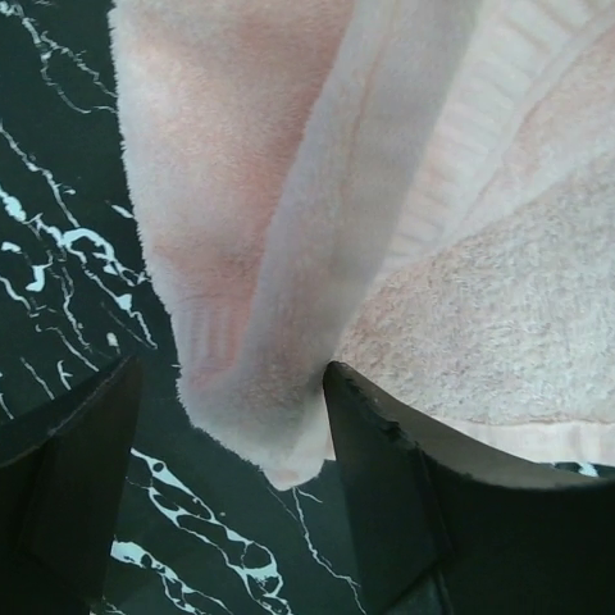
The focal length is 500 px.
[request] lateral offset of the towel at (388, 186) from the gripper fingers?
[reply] right 0.045 meters
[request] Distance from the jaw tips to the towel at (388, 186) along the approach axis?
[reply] approximately 0.041 meters
